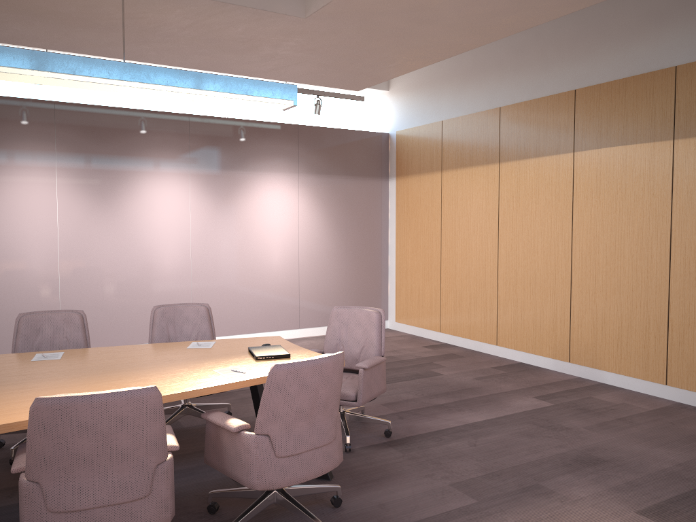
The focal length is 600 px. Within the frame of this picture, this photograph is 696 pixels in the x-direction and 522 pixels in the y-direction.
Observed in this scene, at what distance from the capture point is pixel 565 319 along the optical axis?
6.55 meters

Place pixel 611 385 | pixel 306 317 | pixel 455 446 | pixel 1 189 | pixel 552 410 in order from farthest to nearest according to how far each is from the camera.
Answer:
pixel 306 317
pixel 1 189
pixel 611 385
pixel 552 410
pixel 455 446

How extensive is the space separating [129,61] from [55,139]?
4.72 ft

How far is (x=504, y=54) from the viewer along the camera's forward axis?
720 centimetres

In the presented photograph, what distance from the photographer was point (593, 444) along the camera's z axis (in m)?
4.42

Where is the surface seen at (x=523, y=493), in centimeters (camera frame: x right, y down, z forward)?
(105, 139, 362)

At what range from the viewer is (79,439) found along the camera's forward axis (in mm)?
2347

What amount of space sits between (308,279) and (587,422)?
468 centimetres

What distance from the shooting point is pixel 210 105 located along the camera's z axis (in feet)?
26.9

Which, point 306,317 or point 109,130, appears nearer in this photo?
point 109,130

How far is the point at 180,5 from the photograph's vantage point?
4.09m

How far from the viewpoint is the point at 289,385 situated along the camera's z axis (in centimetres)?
289

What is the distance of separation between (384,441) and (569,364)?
2951mm

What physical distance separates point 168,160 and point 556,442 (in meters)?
5.60

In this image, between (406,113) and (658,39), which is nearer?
(658,39)

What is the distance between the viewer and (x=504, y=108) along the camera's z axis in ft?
23.7

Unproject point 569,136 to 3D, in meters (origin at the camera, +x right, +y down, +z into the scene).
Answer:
(2.36, -1.32, 6.43)

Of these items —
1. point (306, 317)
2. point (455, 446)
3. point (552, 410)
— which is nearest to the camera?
point (455, 446)

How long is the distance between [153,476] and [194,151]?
5.85 m

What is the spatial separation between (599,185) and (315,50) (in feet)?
10.4

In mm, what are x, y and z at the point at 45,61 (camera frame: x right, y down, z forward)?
(-1620, -1070, 3232)

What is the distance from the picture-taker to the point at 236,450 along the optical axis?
2.99 meters
